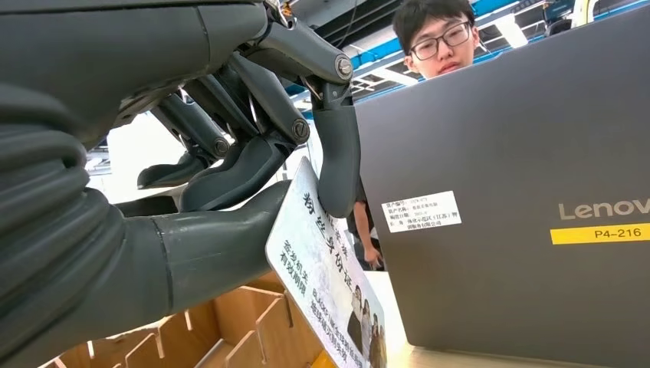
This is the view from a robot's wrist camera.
the camera and the spot at pixel (291, 338) more than 50 cm apart? (yes/no)

No

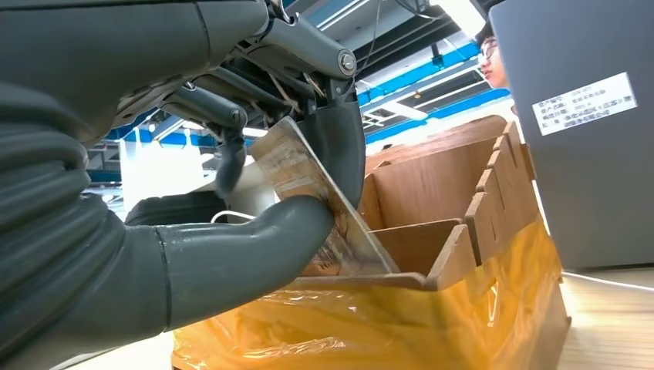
the camera and the box at (440, 177) more than 10 cm apart? (yes/no)

Yes

